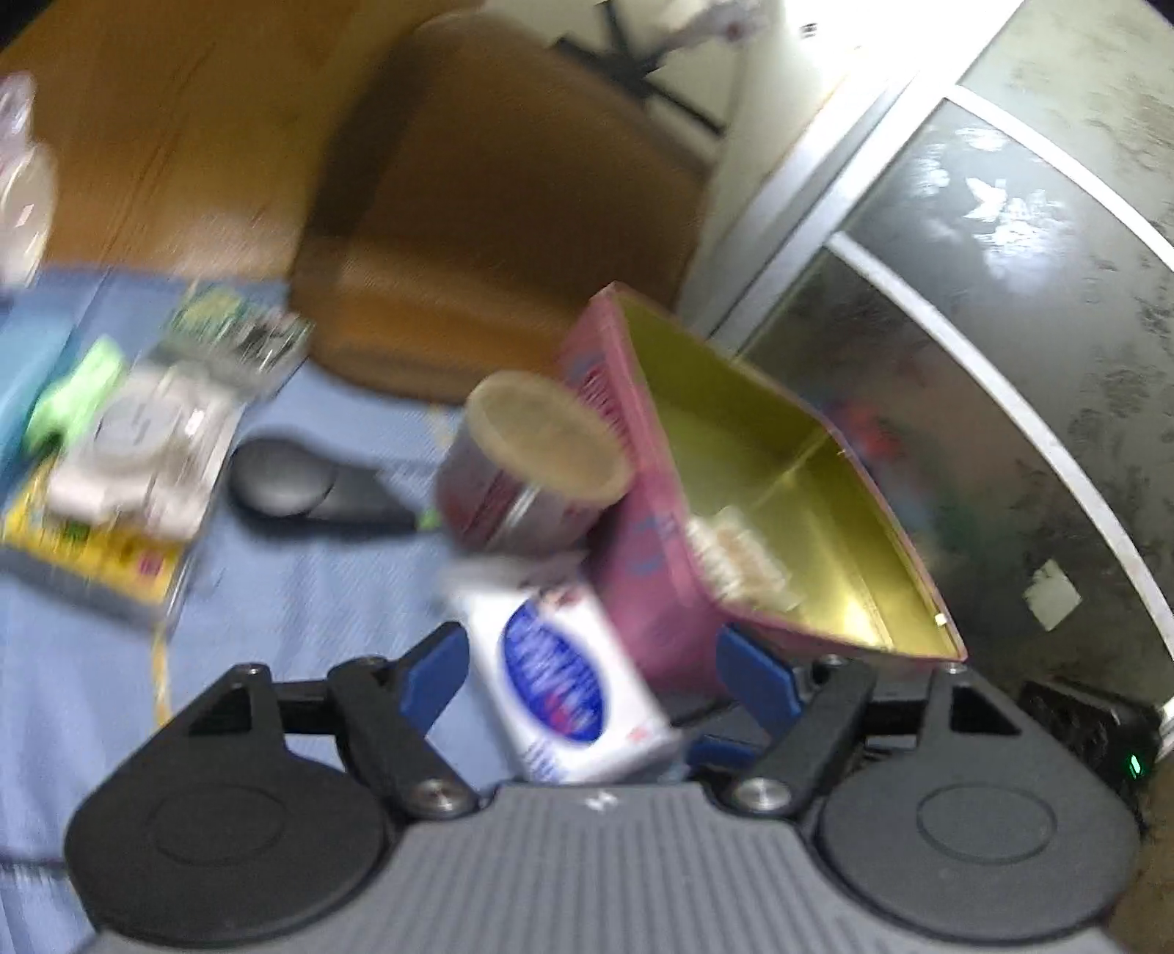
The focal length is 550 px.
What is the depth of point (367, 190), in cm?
31.9
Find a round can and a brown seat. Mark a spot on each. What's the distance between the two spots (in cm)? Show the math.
Round can: pixel (535, 470), depth ≈ 21.2 cm
Brown seat: pixel (500, 219), depth ≈ 38.6 cm
Difference across the image ≈ 21.8 cm
Depth difference = 38.6 - 21.2 = 17.4 cm
Distance = √(difference across the image² + depth difference²) = √(21.8² + 17.4²) = 27.9 cm
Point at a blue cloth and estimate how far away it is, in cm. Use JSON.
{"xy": [293, 601], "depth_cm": 16.7}
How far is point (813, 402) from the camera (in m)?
0.570
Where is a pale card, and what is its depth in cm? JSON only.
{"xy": [741, 557], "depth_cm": 31.3}
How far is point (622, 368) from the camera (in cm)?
27.9
